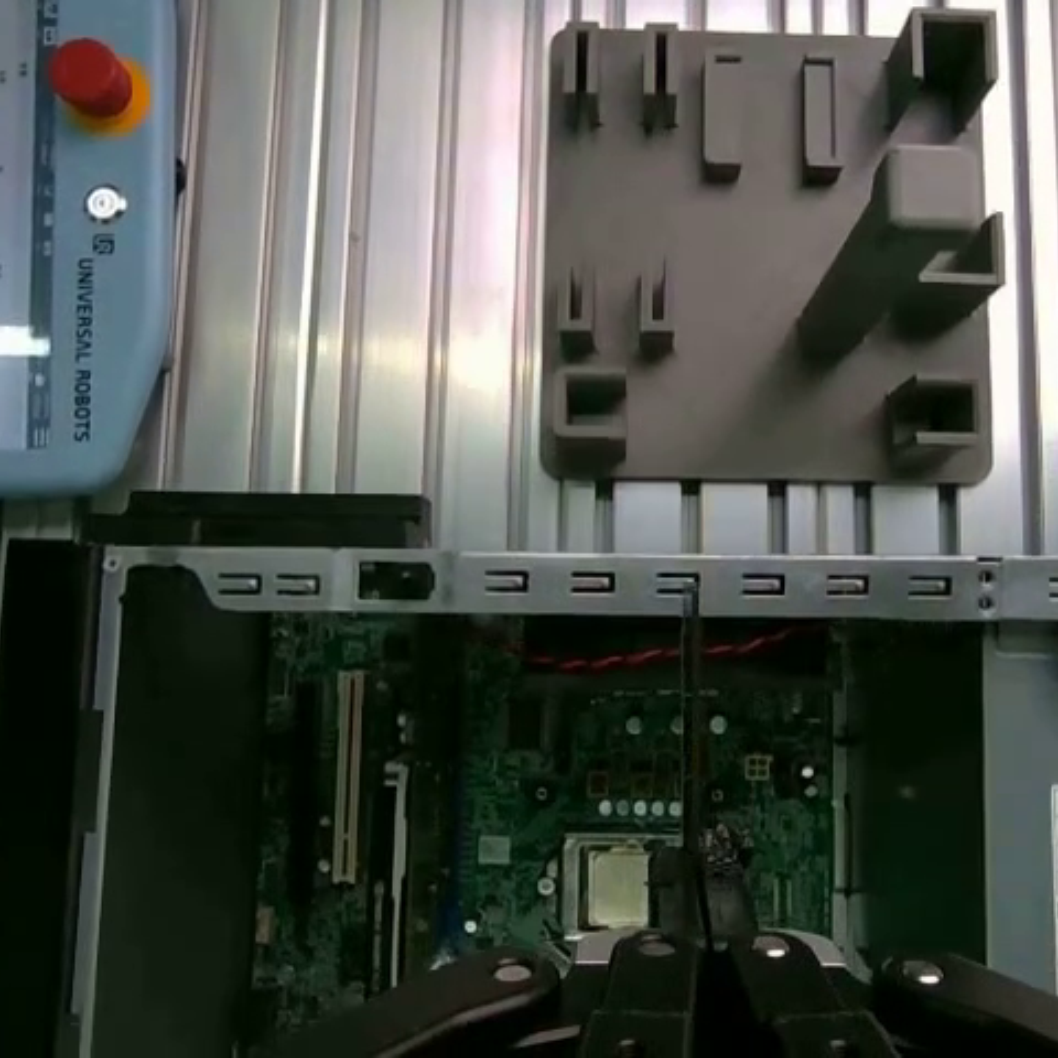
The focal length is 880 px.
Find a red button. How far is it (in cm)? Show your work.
Location: (93, 82)
Edge pixels: (70, 105), (112, 52)
Span in pixels = √((112 - 70)² + (105 - 52)²) = 68 px
True span ≈ 2.8 cm
Distance from the camera = focal length × true span / span in pixels = 880 × 2.8 / 68 = 36.2 cm
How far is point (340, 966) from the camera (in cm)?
36.2
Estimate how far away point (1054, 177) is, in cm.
42.0
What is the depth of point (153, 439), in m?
0.40
